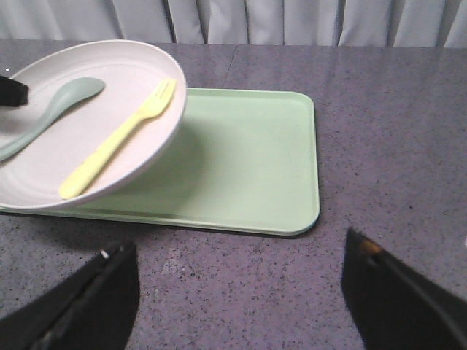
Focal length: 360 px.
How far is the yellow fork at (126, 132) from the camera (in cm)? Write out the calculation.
True span ~ 16.3 cm
Endpoints: (63, 197), (175, 83)
Apparent span = sqrt((175 - 63)**2 + (197 - 83)**2) = 160 px
Depth = focal length * true span / apparent span = 360 * 16.3 / 160 = 36.7 cm
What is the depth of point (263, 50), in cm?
68.6
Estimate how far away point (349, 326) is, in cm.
28.2
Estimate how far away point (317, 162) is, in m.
0.412
